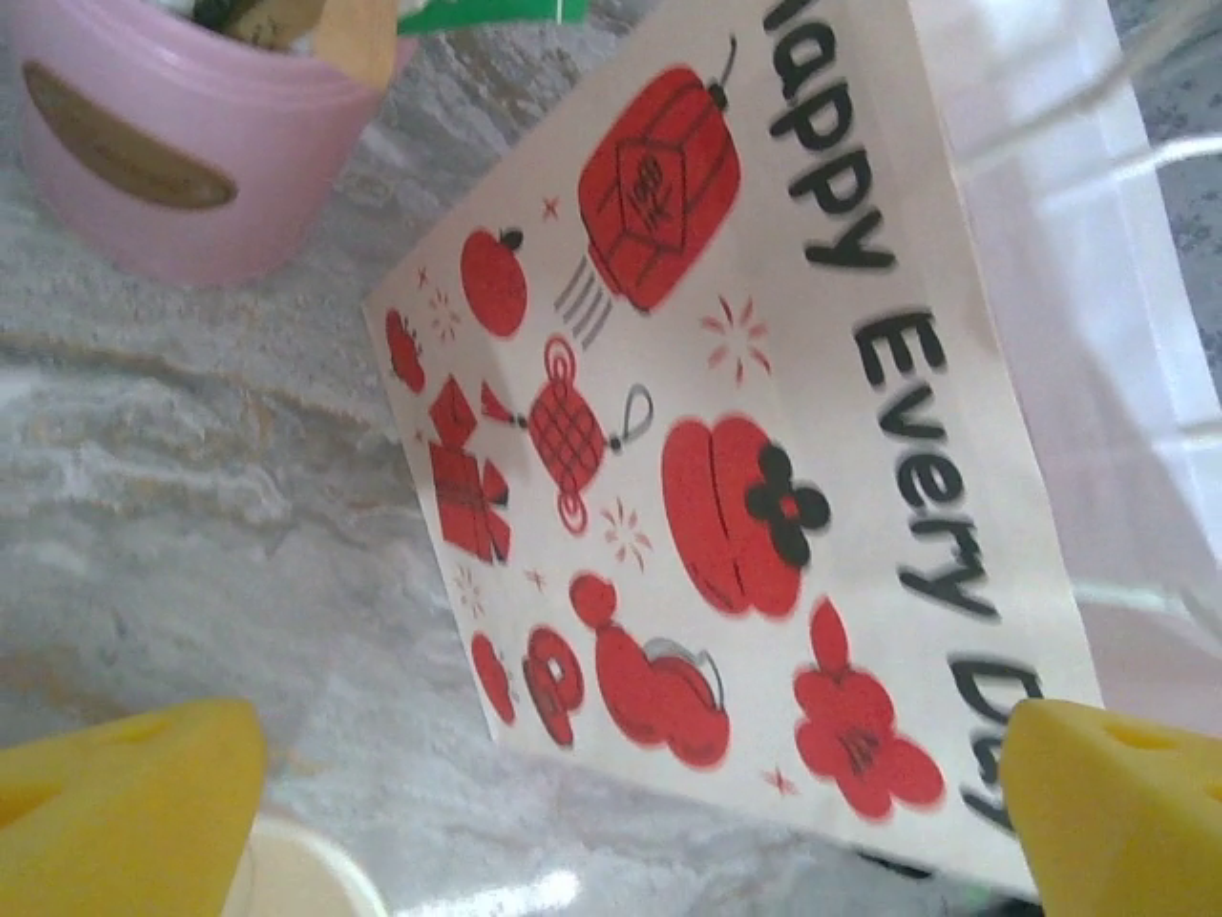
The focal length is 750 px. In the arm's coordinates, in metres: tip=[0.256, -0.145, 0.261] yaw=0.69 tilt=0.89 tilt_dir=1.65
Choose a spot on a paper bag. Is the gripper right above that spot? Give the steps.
Paper bag: pixel (726, 440)
Spot straight below the gripper: (262, 677)
Offset right in the image ≈ 0.069 m
Offset up in the image ≈ 0.062 m
Image right, in the arm's axes = (cos(yaw), sin(yaw)) = (cos(0.69), sin(0.69)) = (0.771, 0.637)
Image up, in the arm's axes = (-sin(yaw), cos(yaw)) = (-0.637, 0.771)
Move = offset right × image right + offset up × image up = 0.069 × (0.771, 0.637) + 0.062 × (-0.637, 0.771) = (0.014, 0.092) m
Target = tip + move = (0.256, -0.145) + (0.014, 0.092) = (0.270, -0.053) m
Distance to move = √(0.014² + 0.092²) = 0.093 m
Lined up (within 0.02 m)? 0.093 ≥ 0.02, so no
